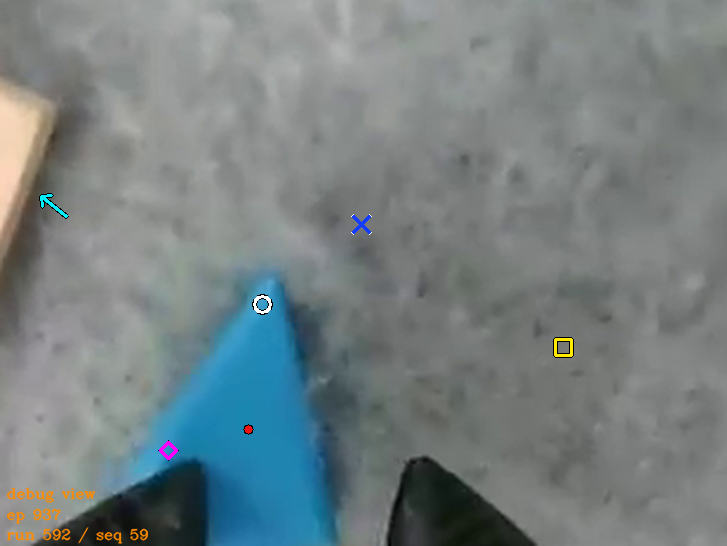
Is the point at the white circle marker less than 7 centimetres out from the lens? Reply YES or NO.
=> NO.
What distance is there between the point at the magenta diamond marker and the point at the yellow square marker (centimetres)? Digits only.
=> 4.6
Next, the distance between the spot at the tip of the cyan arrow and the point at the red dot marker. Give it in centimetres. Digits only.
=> 3.4
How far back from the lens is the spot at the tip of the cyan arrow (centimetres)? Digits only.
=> 11.2
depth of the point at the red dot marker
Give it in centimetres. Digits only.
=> 11.5
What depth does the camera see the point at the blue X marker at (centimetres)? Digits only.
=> 11.6
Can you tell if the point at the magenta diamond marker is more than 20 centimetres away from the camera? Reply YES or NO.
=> NO.
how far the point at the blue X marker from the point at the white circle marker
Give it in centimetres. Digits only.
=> 1.4
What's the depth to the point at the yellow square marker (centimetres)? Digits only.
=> 12.3
